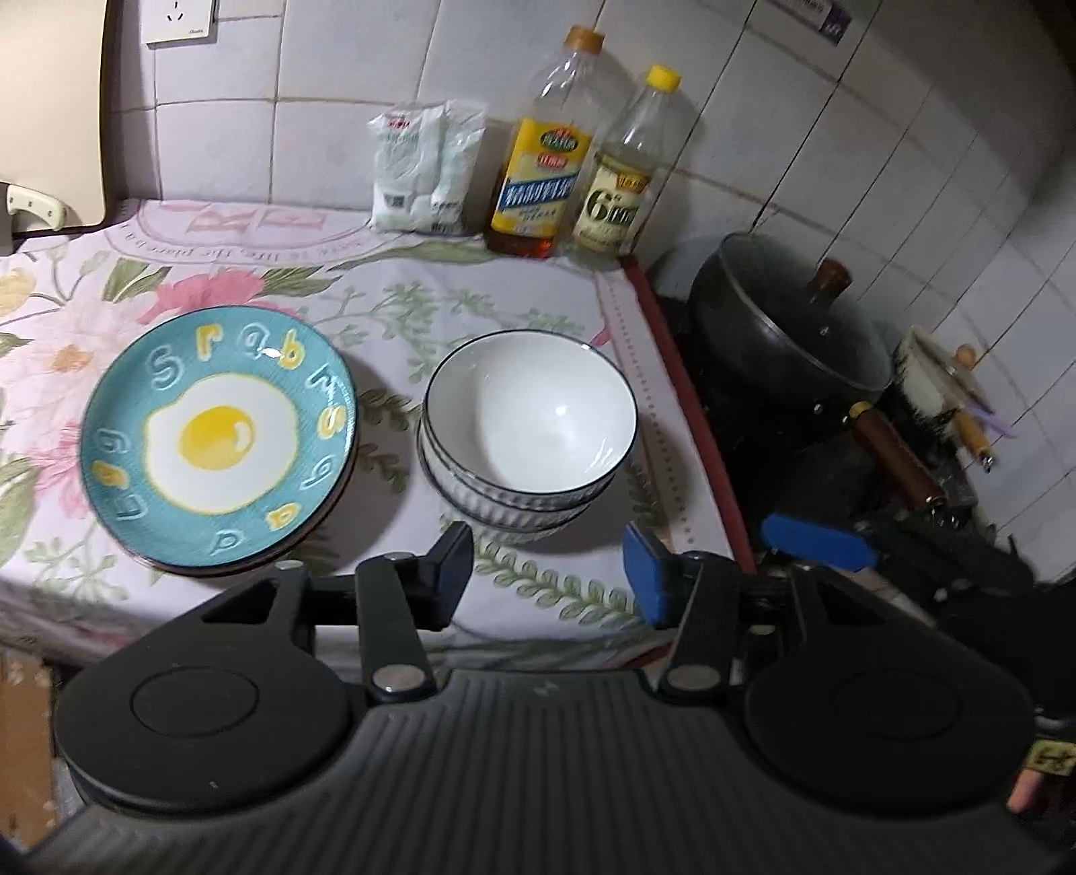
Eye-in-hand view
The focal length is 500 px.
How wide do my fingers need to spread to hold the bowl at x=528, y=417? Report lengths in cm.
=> 12.0
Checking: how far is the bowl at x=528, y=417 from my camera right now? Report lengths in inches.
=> 12.8
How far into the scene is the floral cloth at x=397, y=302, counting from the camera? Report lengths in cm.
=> 44.2
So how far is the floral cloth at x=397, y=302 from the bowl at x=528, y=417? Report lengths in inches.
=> 7.9
